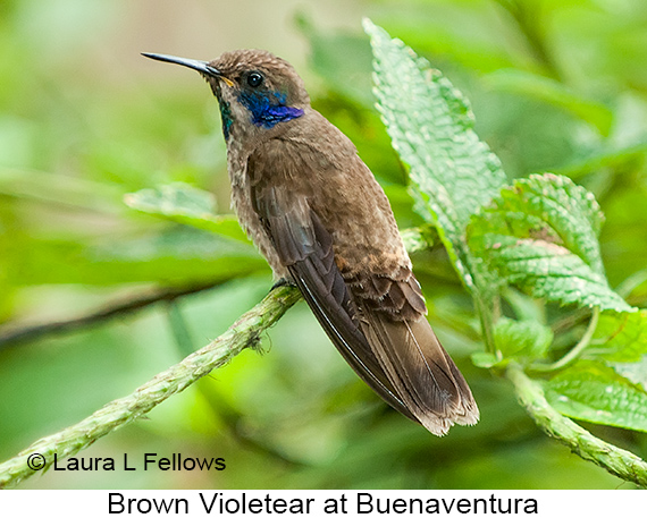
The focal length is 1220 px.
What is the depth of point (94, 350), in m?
0.35
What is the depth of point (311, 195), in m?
0.27
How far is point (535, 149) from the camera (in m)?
0.32
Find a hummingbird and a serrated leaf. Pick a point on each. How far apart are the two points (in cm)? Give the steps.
Hummingbird: pixel (330, 234), depth ≈ 27.0 cm
Serrated leaf: pixel (435, 142), depth ≈ 25.6 cm
Gap across the image ≈ 2.9 cm
Depth gap = 27.0 - 25.6 = 1.4 cm
Straight-line distance = sqrt(gap across the image^2 + depth gap^2) = sqrt(2.9^2 + 1.4^2) = 3.2 cm
